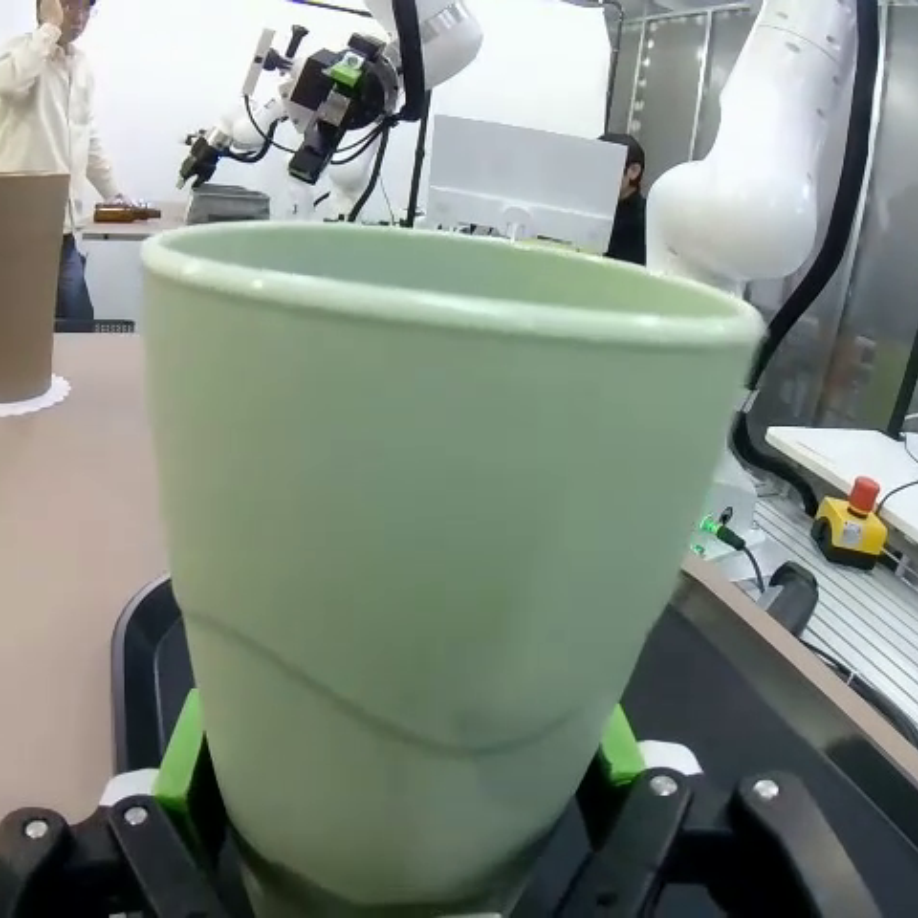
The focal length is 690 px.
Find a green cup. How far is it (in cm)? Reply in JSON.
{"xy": [435, 555], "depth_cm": 6.1}
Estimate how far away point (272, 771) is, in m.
0.084
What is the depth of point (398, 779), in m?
0.078
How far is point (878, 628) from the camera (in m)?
0.577
